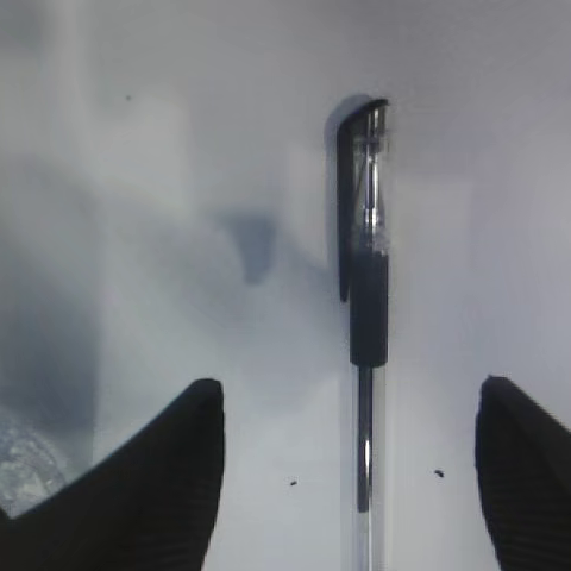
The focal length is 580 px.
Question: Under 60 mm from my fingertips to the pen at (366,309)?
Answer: Yes

